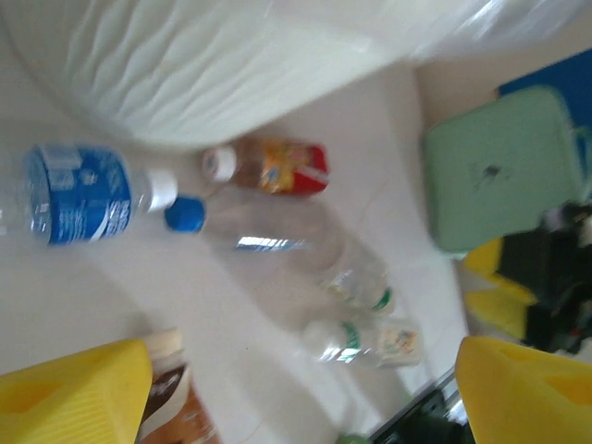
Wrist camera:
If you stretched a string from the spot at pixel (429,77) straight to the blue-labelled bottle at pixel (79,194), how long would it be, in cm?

77.1 centimeters

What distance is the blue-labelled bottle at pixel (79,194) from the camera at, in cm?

21.5 centimeters

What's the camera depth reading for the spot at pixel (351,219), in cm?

50.3 centimeters

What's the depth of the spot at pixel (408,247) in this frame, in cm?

59.9 centimeters

